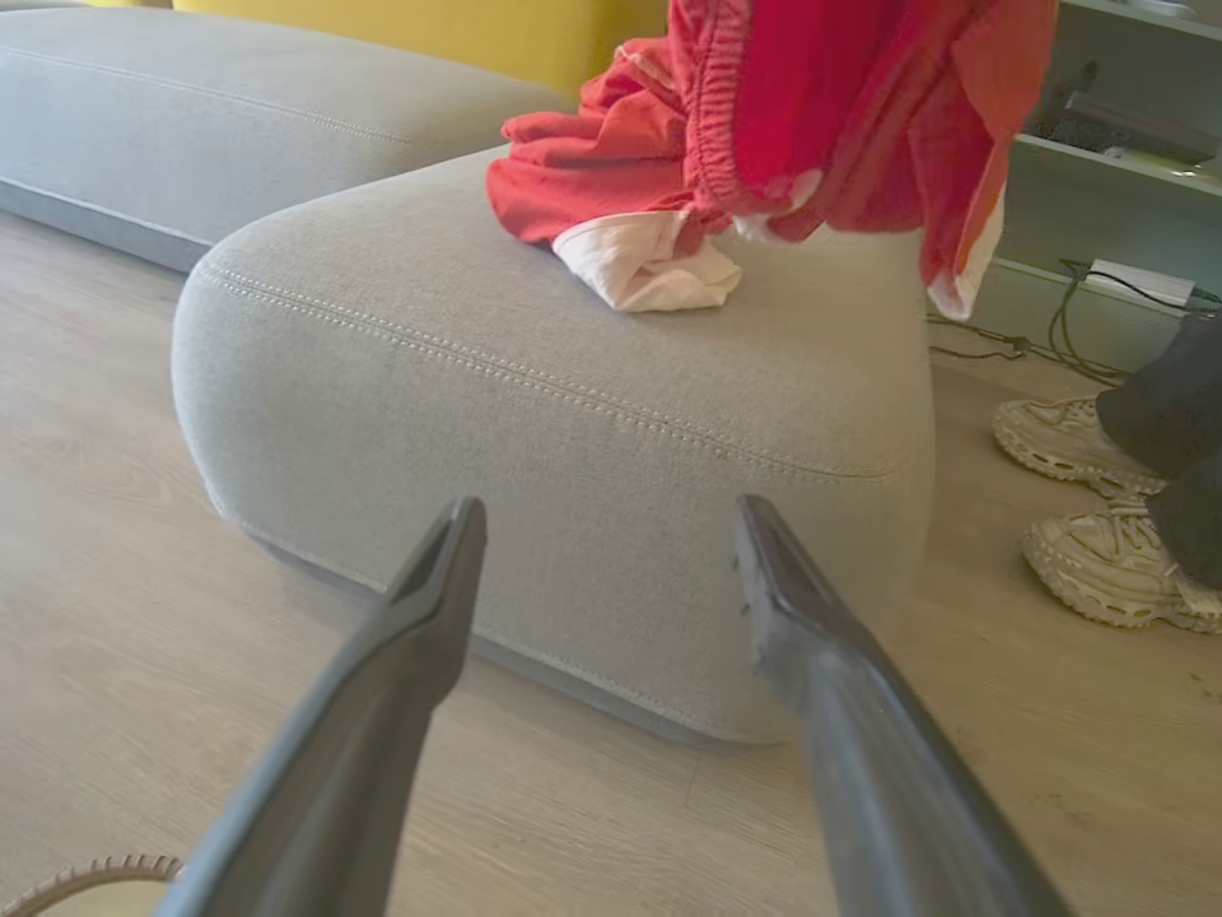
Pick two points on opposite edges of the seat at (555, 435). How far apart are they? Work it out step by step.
Physical span ≈ 54.0 cm
Edges: (172, 354), (928, 514)
Span in pixels = √((928 − 172)² + (514 − 354)²) = 773 px
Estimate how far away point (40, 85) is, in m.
0.91
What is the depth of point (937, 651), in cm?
69.2
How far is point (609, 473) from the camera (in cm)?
37.3
